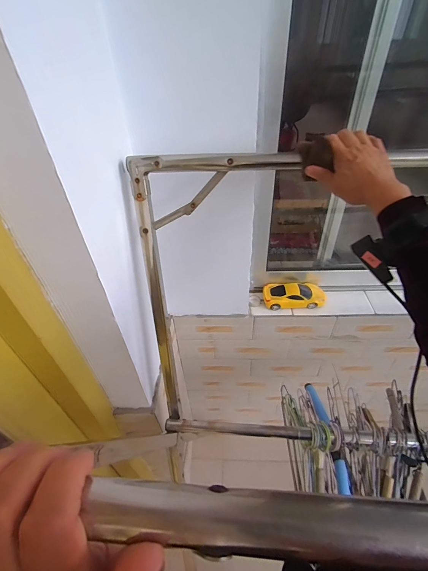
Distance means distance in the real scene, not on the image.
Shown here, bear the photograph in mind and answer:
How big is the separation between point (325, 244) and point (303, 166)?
49.5 centimetres

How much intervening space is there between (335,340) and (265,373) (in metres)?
0.294

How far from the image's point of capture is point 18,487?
0.427ft

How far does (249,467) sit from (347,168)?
1413 mm

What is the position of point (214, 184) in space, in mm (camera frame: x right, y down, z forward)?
(0, -182, 529)

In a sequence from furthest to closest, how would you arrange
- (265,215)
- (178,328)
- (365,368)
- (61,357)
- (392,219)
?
(365,368), (178,328), (265,215), (61,357), (392,219)

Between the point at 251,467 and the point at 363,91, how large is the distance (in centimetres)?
149.5

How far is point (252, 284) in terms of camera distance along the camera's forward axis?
0.995 m

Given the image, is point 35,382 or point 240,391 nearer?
point 35,382

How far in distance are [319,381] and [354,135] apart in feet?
3.097

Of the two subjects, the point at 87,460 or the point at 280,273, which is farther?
the point at 280,273

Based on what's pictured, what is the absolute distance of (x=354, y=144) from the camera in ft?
1.451

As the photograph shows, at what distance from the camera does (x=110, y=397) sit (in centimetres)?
68.3

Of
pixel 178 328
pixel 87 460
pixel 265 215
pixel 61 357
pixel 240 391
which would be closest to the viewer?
pixel 87 460

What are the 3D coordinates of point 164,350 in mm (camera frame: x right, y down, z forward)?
(-108, 142, 641)

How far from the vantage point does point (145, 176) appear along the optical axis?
52.5cm

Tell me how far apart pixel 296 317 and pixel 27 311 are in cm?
74.4

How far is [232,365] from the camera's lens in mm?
1109

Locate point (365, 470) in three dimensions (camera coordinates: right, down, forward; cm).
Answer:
(35.0, 42.7, 67.9)

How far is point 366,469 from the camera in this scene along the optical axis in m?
0.680

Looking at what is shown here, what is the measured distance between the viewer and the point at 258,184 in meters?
0.738

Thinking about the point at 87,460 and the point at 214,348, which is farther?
the point at 214,348

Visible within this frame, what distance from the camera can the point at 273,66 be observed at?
581mm
